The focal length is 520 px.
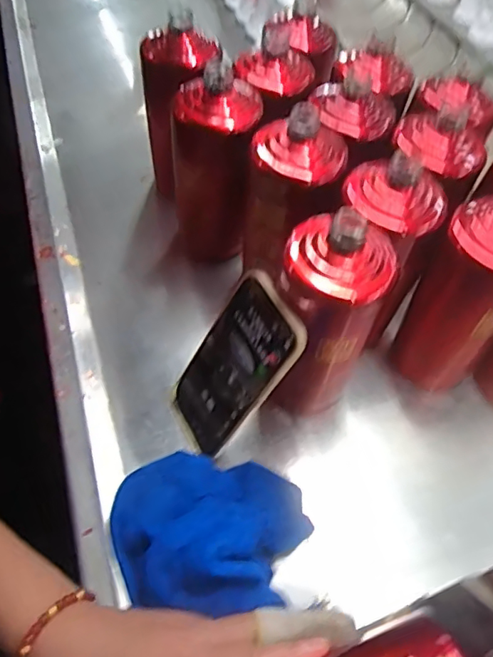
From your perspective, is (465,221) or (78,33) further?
(78,33)

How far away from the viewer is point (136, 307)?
21.48 inches

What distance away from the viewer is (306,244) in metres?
0.37

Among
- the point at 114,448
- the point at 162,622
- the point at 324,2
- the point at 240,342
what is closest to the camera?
the point at 162,622

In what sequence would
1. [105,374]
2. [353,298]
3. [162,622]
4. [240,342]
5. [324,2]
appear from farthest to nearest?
[324,2]
[105,374]
[240,342]
[353,298]
[162,622]

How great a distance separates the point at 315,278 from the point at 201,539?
0.655 feet

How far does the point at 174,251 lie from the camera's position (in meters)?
0.59

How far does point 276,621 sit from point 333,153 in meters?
0.35

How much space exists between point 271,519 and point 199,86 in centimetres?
37.6

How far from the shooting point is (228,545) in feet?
1.19

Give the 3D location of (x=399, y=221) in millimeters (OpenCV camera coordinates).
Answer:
(117, -82, 398)

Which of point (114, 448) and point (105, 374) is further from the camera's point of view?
point (105, 374)

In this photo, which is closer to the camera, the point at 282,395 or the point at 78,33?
the point at 282,395

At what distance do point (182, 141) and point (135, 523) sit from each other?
0.34 m

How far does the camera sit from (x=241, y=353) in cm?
40.0

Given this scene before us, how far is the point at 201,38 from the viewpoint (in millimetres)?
523

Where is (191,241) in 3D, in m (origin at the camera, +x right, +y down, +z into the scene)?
(-0.061, -0.097, 0.578)

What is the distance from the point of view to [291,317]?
14.31 inches

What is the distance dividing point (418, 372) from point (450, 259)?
0.13 m

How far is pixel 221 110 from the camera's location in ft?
1.49

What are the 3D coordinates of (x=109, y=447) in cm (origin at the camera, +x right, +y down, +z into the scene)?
(-11.7, 10.1, 44.1)

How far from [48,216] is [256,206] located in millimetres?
269

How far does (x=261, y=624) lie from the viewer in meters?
0.30
